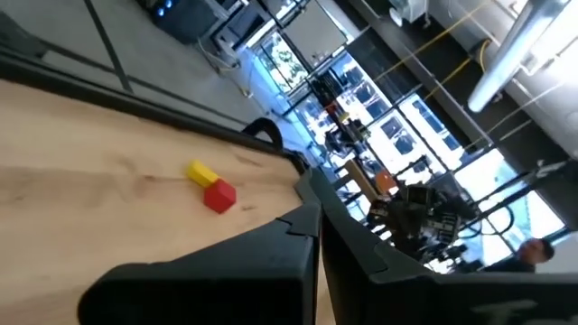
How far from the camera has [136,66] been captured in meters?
2.231

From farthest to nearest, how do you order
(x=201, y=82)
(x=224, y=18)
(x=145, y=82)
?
1. (x=224, y=18)
2. (x=201, y=82)
3. (x=145, y=82)

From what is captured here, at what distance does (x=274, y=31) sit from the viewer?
4648 mm

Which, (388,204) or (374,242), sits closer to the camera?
(374,242)

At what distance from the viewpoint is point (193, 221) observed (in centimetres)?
34.1

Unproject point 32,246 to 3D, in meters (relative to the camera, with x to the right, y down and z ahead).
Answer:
(-0.174, 0.054, 0.194)

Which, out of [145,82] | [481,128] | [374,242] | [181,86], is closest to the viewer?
[374,242]

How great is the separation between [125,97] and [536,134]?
14.957 ft

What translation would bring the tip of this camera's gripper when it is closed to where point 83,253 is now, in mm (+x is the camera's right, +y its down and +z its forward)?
(-167, 47, 108)

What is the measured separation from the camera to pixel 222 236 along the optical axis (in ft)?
1.206

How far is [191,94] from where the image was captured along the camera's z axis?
271.6 cm

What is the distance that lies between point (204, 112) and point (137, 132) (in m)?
2.470

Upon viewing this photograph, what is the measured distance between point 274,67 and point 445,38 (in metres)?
2.527

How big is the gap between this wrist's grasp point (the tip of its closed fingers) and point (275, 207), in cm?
44.9

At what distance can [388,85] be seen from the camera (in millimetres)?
4129

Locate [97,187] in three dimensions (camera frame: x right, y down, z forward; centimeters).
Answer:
(-17.6, 2.0, 26.2)

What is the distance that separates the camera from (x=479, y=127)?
3785 mm

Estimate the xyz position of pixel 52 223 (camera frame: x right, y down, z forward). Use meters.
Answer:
(-0.176, 0.043, 0.213)

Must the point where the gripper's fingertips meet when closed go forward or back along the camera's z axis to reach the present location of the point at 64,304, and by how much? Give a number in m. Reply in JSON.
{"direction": "forward", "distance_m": 0.079}

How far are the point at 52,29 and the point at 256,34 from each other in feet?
10.211

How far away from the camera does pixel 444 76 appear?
3862mm

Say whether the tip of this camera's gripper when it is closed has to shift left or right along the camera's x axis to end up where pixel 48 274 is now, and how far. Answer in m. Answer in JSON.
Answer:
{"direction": "left", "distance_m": 0.171}

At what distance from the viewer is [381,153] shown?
416.6 centimetres

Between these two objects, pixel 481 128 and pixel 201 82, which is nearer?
pixel 201 82

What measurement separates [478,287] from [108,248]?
0.270 meters

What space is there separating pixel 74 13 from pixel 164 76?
713 millimetres

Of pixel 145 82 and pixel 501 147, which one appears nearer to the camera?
pixel 145 82
